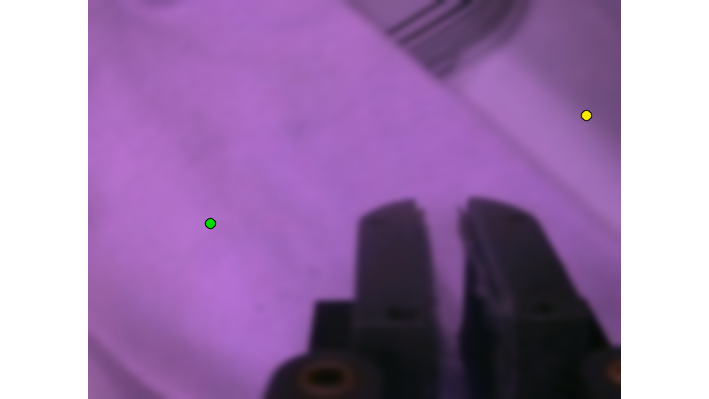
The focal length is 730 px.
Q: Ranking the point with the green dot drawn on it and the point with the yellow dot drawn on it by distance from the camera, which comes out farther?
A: the point with the yellow dot drawn on it
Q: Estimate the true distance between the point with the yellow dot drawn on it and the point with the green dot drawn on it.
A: 8.3 centimeters
